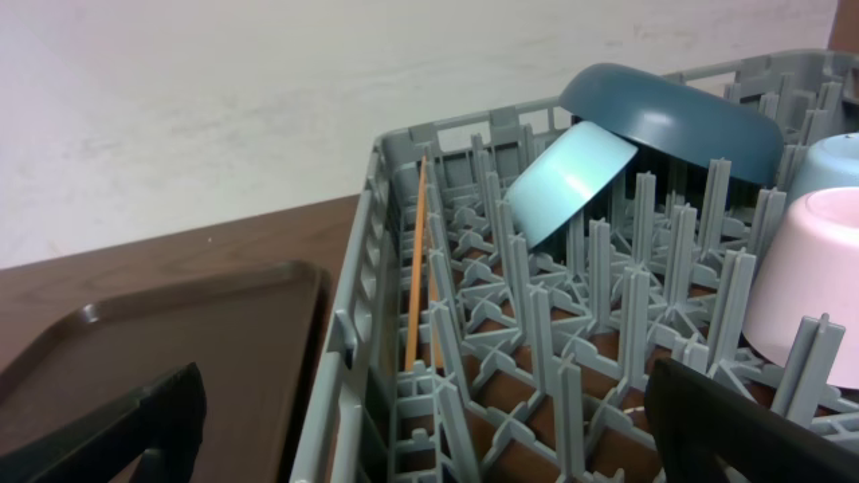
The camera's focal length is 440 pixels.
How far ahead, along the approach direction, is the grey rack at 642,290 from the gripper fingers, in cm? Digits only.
12.8
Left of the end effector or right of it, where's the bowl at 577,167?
right
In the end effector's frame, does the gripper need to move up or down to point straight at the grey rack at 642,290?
down
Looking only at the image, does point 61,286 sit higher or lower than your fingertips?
higher
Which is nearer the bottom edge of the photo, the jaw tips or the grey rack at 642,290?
the jaw tips
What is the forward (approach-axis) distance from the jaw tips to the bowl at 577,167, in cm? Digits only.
23.6
